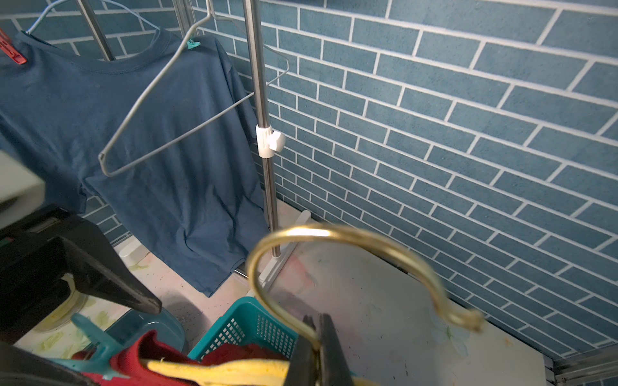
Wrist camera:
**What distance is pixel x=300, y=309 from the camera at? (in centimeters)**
56.3 cm

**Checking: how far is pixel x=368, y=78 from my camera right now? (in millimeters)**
441 mm

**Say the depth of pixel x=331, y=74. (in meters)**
0.480 m

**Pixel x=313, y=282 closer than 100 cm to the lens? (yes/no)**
Yes

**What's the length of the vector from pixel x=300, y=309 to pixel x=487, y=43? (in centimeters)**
61.3 cm

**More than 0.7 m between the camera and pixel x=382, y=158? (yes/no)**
No

